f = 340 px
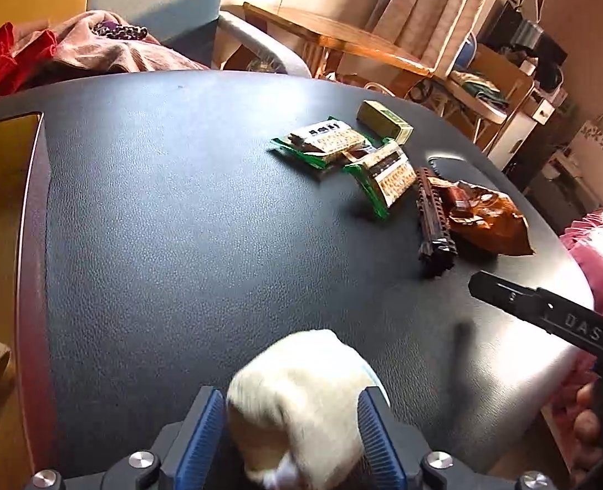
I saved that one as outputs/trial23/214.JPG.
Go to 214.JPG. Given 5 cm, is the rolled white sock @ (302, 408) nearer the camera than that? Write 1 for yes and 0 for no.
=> 0
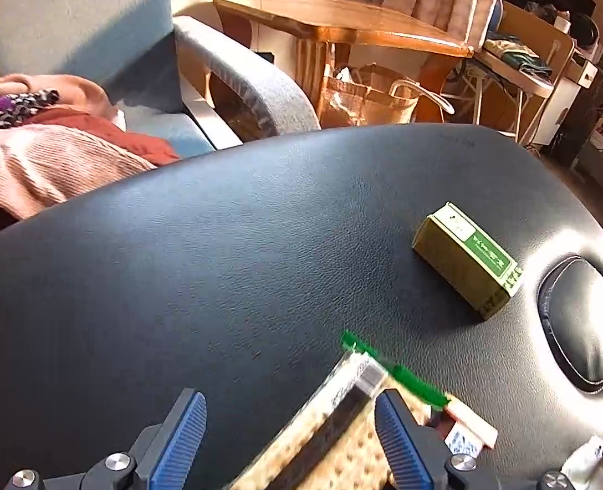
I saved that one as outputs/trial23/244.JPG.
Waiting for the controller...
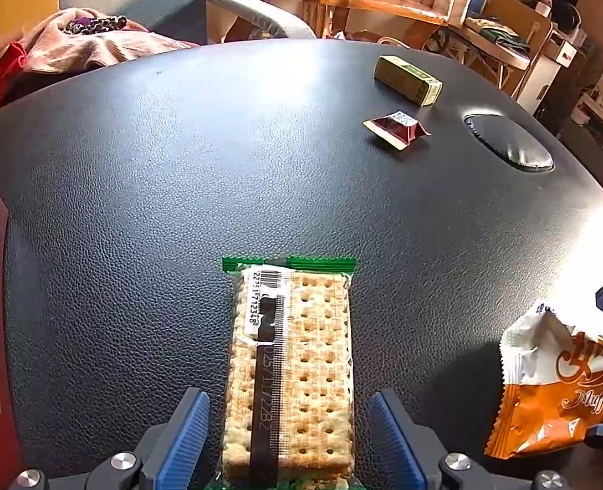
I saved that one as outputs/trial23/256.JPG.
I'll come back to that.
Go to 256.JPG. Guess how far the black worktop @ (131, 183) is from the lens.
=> The camera is 20.2 cm from the black worktop @ (131, 183).
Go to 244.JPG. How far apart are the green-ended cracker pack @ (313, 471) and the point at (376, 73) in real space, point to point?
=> I get 97.6 cm.
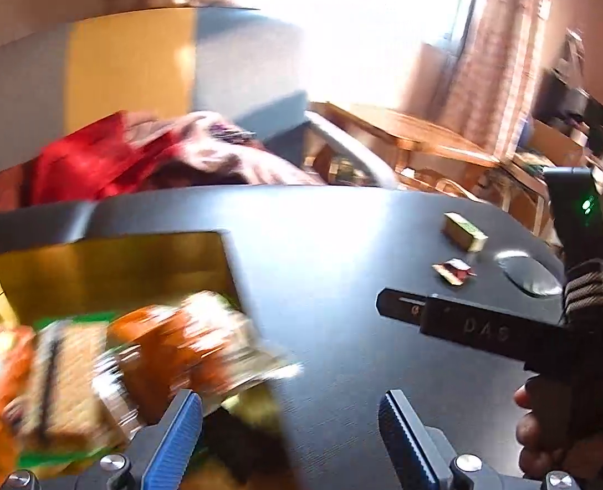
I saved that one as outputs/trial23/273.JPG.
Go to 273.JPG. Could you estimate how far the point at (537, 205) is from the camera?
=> It's about 168.2 cm away.
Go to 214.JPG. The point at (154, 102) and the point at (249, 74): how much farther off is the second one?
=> 13.1 cm, approximately.
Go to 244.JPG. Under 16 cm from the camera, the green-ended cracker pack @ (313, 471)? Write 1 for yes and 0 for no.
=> 1
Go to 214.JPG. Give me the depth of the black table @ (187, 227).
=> Around 22.5 cm.
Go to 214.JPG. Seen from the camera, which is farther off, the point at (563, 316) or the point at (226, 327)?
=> The point at (226, 327), it's more distant.
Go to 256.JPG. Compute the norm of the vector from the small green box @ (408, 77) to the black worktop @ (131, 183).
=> roughly 30.3 cm
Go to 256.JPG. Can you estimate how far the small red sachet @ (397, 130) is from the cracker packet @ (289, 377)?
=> I get 22.7 cm.
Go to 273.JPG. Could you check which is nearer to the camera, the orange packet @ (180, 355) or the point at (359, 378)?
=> It looks like the orange packet @ (180, 355) is nearer.
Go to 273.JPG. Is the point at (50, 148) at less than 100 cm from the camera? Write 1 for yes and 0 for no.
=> 1
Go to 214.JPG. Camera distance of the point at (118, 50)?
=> Depth: 44.2 cm.
